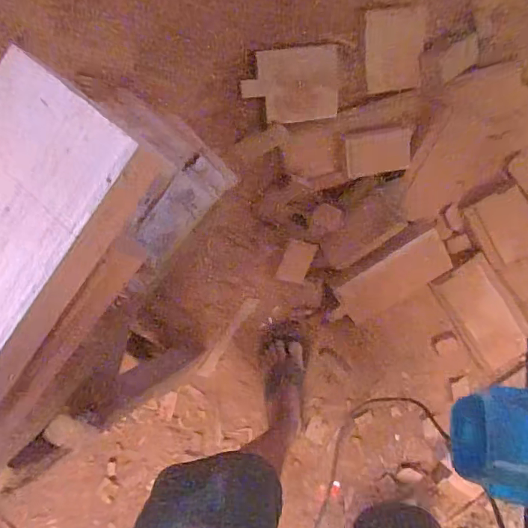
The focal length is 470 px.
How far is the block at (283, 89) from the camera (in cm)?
81.9
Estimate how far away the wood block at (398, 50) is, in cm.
88.1
